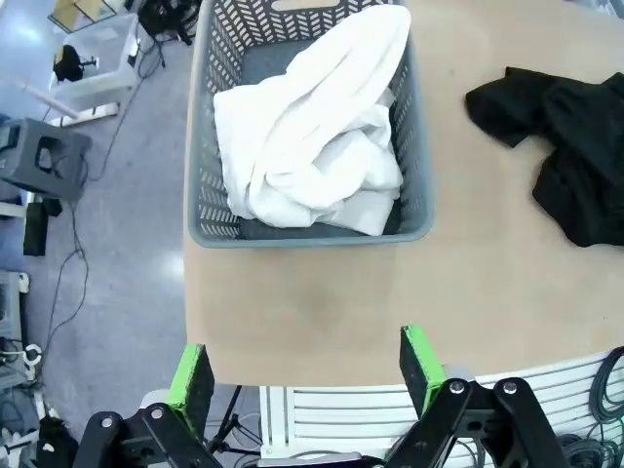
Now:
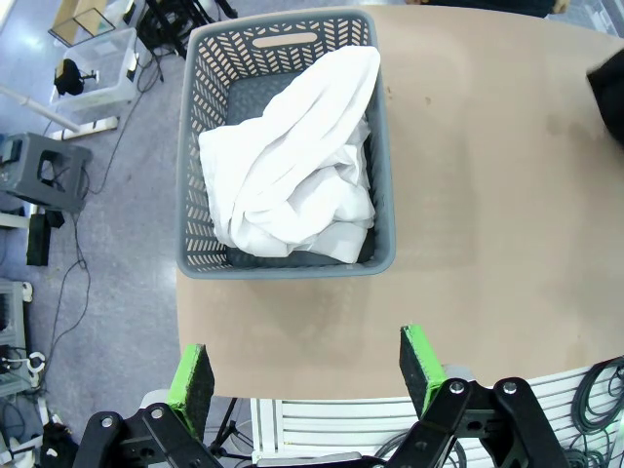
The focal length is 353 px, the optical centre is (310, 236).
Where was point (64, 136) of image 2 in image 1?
[63, 122]
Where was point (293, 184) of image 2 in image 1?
[320, 145]
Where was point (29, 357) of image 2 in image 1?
[25, 349]
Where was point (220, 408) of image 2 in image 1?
[222, 401]
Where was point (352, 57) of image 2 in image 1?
[381, 14]
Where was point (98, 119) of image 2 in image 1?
[98, 105]
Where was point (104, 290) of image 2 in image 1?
[103, 279]
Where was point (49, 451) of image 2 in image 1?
[45, 446]
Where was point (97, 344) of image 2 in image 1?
[94, 335]
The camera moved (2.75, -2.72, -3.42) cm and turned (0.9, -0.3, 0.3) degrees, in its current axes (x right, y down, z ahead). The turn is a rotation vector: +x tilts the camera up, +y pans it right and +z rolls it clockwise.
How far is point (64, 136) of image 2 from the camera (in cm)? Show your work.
In image 1: (63, 122)
Lens distortion: too large to triangulate
Estimated depth ≈ 153.9 cm
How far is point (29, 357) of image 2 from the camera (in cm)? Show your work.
In image 1: (25, 349)
Lens distortion: too large to triangulate
Estimated depth ≈ 139.4 cm
